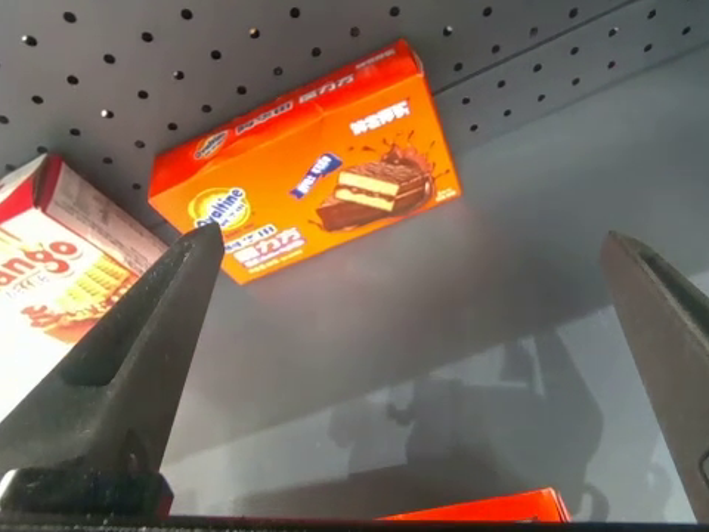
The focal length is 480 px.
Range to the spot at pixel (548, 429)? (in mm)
233mm
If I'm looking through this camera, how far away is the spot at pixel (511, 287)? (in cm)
28.2cm
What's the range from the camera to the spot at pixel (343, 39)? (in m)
0.279m
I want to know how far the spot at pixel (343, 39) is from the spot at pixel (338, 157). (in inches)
2.6in
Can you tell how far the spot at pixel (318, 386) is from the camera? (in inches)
11.6in
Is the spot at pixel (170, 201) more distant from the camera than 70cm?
no
